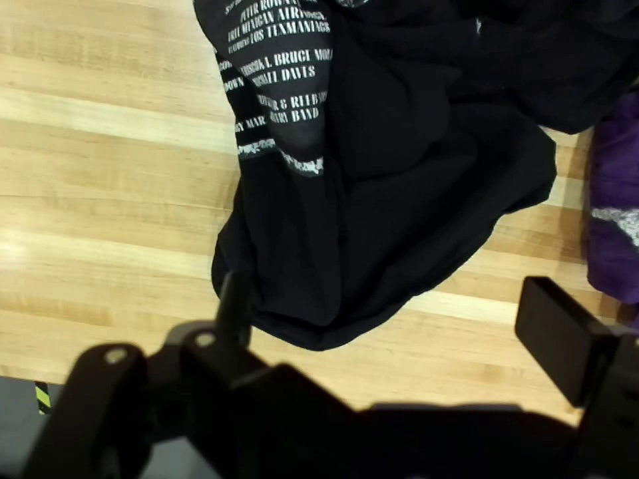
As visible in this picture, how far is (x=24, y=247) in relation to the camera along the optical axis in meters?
0.457

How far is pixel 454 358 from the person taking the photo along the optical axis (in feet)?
1.657

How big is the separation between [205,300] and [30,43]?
0.264 m

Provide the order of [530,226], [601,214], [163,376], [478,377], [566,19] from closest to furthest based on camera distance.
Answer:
[163,376], [566,19], [601,214], [530,226], [478,377]

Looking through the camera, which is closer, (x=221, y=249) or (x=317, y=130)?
(x=317, y=130)

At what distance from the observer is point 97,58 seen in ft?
1.245

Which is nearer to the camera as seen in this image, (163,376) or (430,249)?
(163,376)

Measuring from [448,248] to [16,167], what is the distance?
14.87 inches

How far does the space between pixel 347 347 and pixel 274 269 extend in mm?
164

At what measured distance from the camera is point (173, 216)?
1.440ft

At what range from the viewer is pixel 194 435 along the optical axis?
0.112 m

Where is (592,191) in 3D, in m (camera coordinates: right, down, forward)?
(0.218, -0.038, 0.400)

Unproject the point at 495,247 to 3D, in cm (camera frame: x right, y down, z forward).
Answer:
(15.8, 0.8, 44.8)

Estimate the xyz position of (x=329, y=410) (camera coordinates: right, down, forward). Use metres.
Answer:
(0.002, 0.030, 0.085)

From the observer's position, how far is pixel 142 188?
42.7 cm

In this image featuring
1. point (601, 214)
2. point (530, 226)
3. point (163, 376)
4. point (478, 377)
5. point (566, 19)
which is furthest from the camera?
point (478, 377)

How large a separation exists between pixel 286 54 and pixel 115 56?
0.176 metres

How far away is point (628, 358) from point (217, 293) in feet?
1.217

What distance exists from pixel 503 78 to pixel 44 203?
0.398 metres

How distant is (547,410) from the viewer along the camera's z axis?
53.6 cm

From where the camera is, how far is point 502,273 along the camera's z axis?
46.0 centimetres

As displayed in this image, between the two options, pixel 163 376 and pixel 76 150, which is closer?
pixel 163 376

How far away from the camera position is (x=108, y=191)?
429 millimetres
